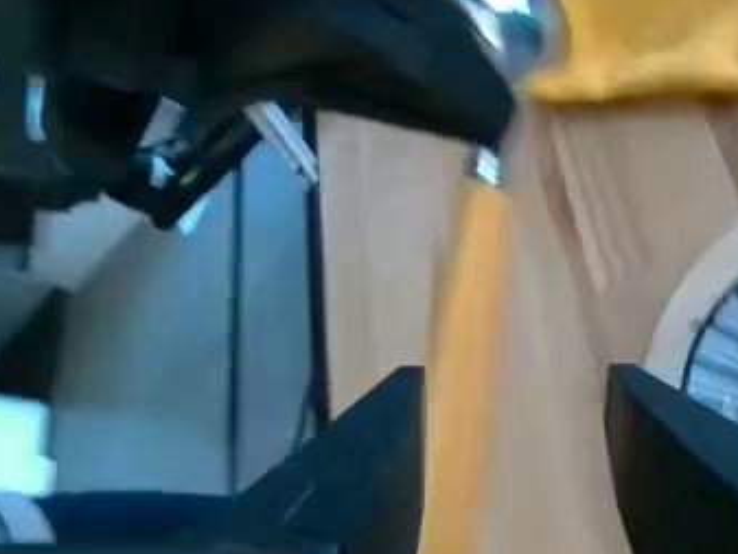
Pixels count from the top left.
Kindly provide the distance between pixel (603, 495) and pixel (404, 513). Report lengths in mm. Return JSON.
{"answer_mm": 281}
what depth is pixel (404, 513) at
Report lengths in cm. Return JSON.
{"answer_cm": 8.3}
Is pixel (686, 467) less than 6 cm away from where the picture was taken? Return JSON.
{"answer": false}
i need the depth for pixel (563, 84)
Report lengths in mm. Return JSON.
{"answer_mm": 407}
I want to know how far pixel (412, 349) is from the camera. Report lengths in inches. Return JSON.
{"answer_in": 18.4}
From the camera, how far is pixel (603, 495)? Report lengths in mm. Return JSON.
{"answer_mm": 330}
